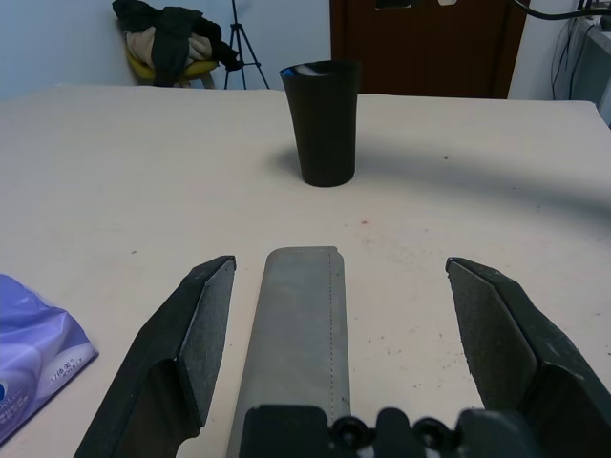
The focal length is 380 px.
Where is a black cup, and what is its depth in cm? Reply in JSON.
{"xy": [321, 88], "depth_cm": 33.4}
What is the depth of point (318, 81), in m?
0.331
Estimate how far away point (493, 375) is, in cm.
8.9
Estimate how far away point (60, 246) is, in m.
0.349
